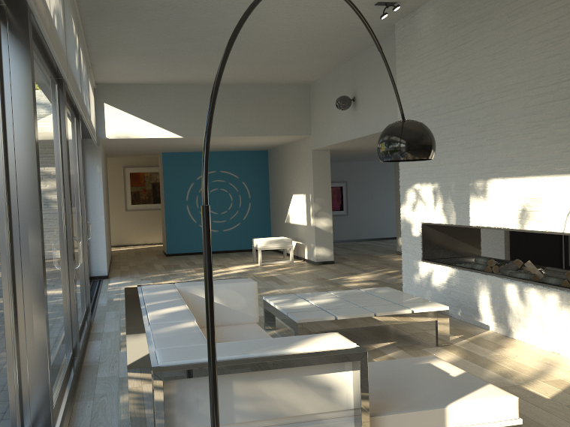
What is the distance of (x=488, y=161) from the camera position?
558 cm

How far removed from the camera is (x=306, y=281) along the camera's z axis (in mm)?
9227

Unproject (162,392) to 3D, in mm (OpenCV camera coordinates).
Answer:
(-416, 610, 2253)

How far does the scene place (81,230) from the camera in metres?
6.59

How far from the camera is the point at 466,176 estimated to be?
5.93m

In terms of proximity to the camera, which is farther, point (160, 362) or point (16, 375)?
point (16, 375)

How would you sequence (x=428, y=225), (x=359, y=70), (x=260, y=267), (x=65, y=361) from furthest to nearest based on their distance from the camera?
(x=260, y=267) → (x=359, y=70) → (x=428, y=225) → (x=65, y=361)

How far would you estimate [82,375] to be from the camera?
4702 millimetres

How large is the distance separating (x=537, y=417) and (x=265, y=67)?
279 inches

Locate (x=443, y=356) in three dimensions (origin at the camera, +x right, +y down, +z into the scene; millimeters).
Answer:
(1154, 1045, 4821)

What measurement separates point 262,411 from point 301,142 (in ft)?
31.7

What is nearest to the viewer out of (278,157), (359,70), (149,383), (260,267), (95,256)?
(149,383)

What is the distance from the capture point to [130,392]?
2.31 metres

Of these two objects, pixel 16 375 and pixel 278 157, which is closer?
pixel 16 375

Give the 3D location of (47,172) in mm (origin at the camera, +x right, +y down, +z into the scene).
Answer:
(-1355, -235, 3819)

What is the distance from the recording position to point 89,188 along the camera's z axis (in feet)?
34.2

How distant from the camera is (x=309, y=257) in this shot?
11.7 m

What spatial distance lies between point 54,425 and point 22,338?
466 mm

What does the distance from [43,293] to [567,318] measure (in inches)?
138

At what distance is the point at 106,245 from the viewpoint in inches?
422

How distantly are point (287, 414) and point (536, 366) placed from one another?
2648 millimetres

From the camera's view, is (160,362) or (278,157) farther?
(278,157)

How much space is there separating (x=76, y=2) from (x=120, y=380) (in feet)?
11.7
